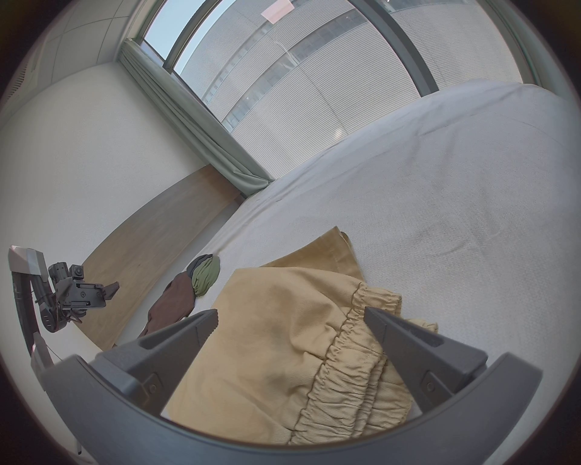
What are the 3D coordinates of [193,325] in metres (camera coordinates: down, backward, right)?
(0.045, -0.063, -0.047)

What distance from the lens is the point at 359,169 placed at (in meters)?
0.319

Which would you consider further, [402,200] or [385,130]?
[385,130]

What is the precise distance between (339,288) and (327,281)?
1.3 cm

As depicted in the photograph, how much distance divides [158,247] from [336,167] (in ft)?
3.329

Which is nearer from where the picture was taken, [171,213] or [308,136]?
[171,213]

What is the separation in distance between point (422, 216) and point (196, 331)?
20.2 centimetres

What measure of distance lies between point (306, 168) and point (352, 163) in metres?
0.395

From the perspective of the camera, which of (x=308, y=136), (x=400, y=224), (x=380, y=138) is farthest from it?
(x=308, y=136)

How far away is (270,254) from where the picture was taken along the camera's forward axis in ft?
0.944

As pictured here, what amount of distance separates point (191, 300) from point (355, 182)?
50.0 cm

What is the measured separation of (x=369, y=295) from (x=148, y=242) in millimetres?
1086

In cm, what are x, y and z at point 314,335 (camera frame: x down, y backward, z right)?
(6.7, -9.2, 1.7)

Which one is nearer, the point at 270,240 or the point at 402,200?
the point at 402,200

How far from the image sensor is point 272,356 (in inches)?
3.89

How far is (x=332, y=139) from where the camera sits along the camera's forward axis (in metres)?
0.970

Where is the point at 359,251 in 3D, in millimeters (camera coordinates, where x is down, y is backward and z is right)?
(19, -157, 74)

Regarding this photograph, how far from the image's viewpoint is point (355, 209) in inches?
8.60

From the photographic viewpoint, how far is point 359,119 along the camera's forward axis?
82.9 cm

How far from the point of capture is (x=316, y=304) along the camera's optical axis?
10.4cm

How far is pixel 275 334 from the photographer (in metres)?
0.112

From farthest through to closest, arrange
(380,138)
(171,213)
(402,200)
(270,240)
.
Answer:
(171,213), (380,138), (270,240), (402,200)

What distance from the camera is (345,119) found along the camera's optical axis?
0.858 metres
